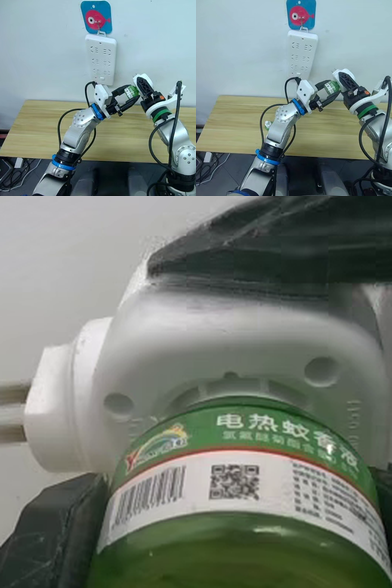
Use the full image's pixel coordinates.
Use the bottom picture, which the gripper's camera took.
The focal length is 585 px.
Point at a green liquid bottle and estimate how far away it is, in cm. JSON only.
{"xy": [244, 570], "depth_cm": 6.8}
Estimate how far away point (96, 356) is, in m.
0.105
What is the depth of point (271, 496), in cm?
6.8
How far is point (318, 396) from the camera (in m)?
0.094
